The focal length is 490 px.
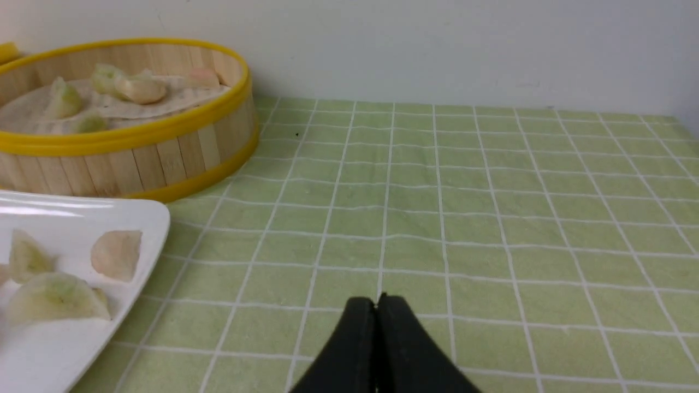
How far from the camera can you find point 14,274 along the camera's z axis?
0.332m

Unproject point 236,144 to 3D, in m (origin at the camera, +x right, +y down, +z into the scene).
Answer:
(-0.102, -0.052, 0.447)

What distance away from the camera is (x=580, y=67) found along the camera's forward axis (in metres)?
0.561

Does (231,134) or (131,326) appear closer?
(131,326)

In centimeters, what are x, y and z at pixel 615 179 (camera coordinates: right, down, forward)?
(24.9, -2.1, 46.5)

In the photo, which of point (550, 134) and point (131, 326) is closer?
point (131, 326)

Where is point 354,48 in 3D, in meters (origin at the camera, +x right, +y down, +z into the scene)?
(0.006, -0.176, 0.567)

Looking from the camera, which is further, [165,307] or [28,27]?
[28,27]

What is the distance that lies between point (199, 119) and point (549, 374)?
0.309m

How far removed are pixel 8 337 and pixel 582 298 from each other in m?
0.365

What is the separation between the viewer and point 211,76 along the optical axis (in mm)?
521

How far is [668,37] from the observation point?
0.531m

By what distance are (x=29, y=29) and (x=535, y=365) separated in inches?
25.02

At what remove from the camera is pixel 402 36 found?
1.821 feet

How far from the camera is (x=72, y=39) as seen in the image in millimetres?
583

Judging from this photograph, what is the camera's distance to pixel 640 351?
0.994ft

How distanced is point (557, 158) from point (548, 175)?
0.037m

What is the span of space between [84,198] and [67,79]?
7.92 inches

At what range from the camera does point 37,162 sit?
376mm

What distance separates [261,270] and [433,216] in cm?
14.9

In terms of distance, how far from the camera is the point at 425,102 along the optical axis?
1.982 ft
